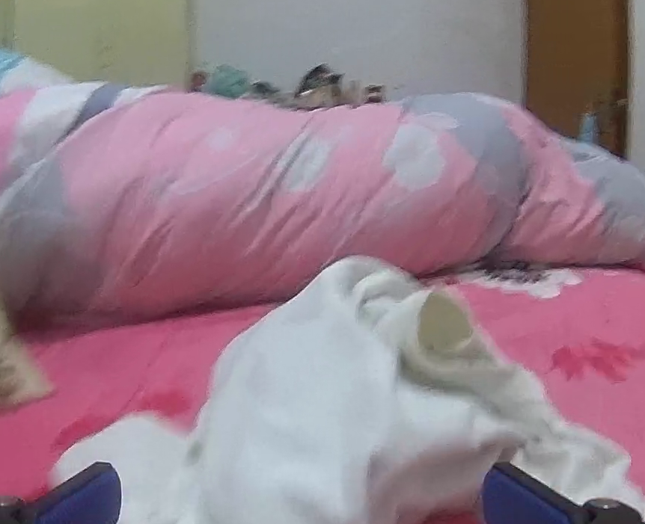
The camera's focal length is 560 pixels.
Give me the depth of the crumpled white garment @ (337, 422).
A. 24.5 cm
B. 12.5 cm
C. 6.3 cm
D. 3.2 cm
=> A.
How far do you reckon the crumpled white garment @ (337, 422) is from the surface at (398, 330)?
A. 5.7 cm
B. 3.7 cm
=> A.
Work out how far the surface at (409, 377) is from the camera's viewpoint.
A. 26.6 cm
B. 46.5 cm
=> A.
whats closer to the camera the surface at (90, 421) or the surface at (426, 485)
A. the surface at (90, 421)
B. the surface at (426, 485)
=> B.
